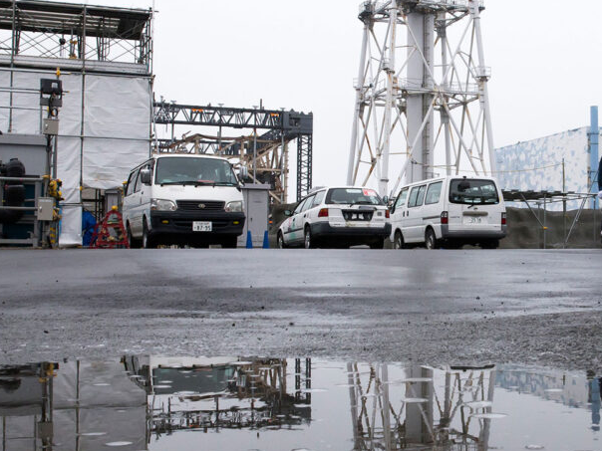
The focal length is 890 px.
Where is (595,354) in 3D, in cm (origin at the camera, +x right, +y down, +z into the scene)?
(91, 40, 270)

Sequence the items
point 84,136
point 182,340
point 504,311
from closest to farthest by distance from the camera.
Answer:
point 182,340 < point 504,311 < point 84,136

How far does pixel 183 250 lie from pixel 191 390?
36.3 ft

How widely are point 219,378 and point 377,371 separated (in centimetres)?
43

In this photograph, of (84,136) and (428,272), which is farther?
(84,136)

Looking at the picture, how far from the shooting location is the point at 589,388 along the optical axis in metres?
2.19

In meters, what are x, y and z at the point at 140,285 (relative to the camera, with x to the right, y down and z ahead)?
(-1.09, 0.41, 6.29)

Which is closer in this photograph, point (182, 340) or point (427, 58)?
point (182, 340)

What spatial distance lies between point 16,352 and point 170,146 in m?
54.3

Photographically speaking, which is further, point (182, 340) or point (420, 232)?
point (420, 232)

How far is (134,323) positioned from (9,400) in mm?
1809

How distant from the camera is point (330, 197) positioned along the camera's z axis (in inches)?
843

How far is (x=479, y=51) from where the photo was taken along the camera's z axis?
33.9m

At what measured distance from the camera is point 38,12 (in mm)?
36305

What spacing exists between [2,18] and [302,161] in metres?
23.8

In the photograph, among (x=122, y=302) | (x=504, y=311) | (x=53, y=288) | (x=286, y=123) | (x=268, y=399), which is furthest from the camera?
(x=286, y=123)

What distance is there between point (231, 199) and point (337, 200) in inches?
142

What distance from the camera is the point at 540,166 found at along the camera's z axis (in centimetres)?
5961

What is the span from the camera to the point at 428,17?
34.2 meters

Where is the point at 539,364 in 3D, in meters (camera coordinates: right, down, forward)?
(0.70, 0.41, 2.59)

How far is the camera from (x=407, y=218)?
2194 cm

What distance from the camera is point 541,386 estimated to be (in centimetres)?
224

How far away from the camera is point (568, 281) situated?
237 inches
